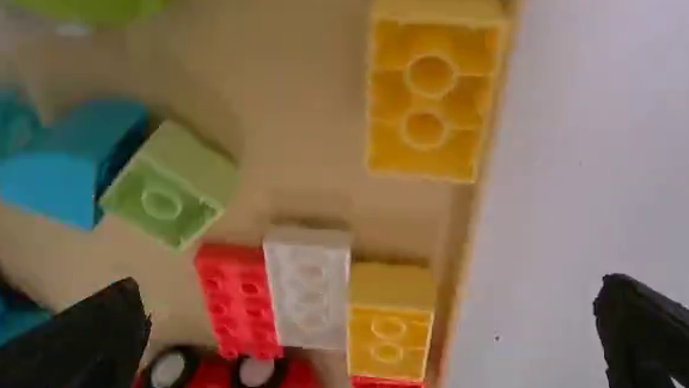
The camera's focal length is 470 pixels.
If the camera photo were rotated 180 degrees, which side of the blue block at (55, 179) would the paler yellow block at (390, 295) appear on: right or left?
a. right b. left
b
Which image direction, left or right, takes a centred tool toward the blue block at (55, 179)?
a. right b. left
b
